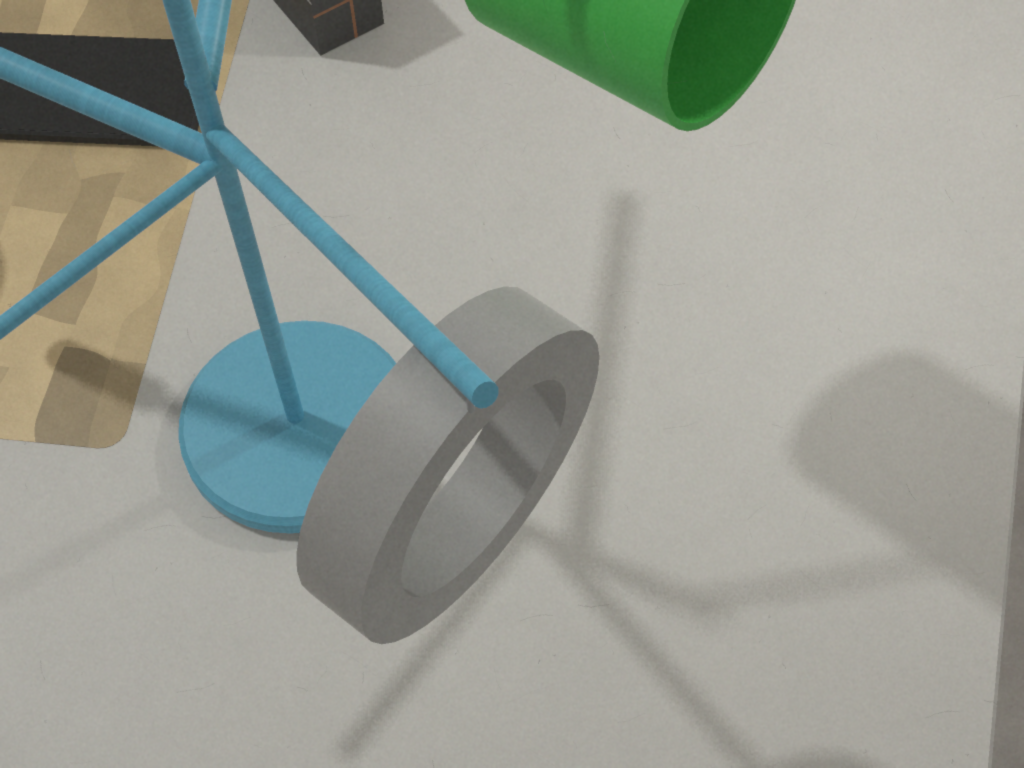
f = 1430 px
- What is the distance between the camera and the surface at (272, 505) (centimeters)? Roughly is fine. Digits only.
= 65
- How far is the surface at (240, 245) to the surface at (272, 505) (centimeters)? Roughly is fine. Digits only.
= 15
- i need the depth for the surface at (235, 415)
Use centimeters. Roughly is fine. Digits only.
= 68
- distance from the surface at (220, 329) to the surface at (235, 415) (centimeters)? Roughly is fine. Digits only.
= 6
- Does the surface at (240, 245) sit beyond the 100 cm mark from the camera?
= no
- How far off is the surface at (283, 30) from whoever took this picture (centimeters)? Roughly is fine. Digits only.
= 82
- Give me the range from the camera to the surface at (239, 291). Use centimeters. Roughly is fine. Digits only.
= 73
